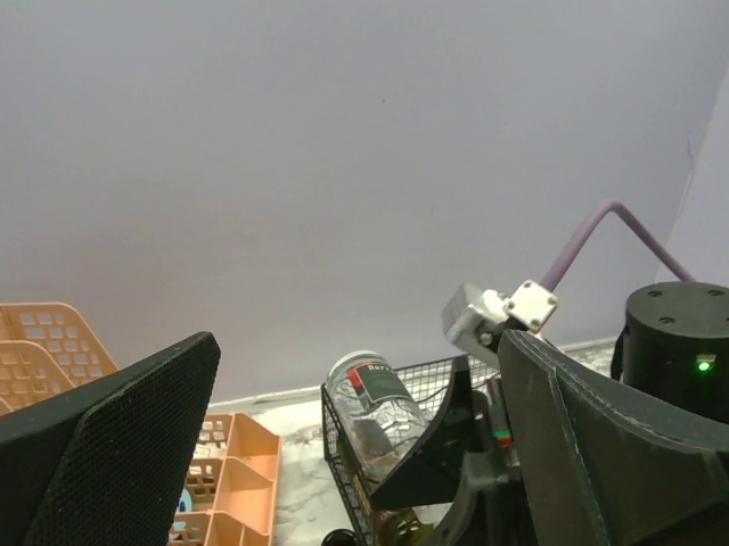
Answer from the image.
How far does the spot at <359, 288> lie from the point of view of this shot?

The range from the camera to the spot at <359, 288> is 0.826 m.

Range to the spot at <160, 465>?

The spot at <160, 465> has a depth from the camera of 0.110 m.

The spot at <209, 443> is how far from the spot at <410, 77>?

distance from the spot at <410, 77> to the spot at <209, 443> is roughly 0.592 m

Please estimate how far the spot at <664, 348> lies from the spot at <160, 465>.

Going straight from the spot at <664, 348> to the spot at <160, 465> covers 0.203 m.

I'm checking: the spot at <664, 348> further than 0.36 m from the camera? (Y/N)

N

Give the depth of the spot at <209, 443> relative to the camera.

The distance from the camera to the spot at <209, 443> is 0.708 m.

